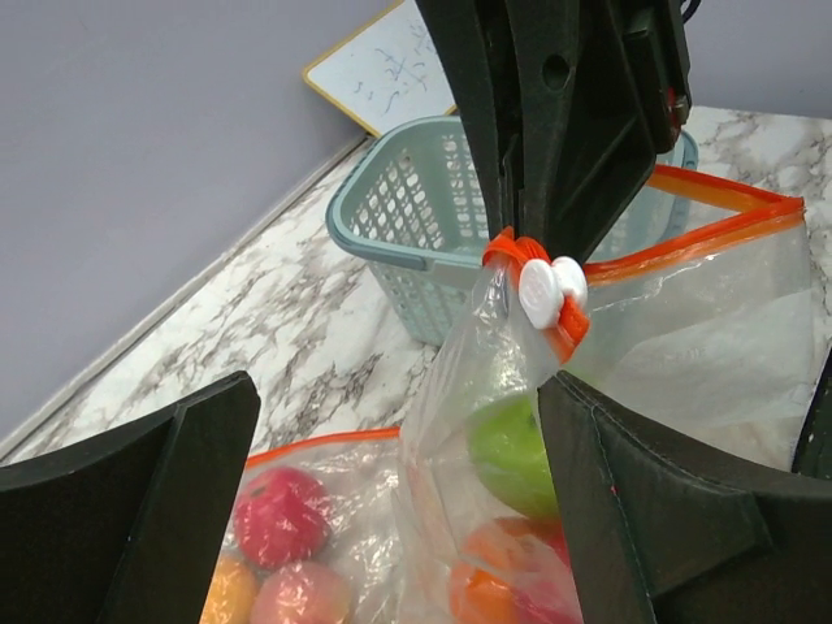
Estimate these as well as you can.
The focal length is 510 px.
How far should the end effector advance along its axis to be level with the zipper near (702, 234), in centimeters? 6 cm
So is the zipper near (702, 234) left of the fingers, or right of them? right
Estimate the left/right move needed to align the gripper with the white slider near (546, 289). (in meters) right by 0.04 m
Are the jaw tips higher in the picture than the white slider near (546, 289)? no
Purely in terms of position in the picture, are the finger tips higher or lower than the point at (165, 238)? lower
